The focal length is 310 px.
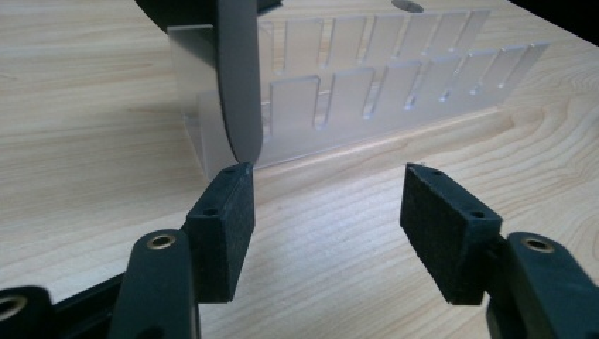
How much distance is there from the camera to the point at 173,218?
21.4 cm

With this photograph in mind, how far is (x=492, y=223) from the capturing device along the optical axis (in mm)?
72

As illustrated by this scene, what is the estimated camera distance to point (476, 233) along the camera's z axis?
0.073 m

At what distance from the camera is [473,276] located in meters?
0.077

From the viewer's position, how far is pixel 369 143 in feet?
1.003

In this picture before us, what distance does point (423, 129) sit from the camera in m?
0.331

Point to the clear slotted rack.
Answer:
[382, 91]

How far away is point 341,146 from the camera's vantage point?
29.6 centimetres
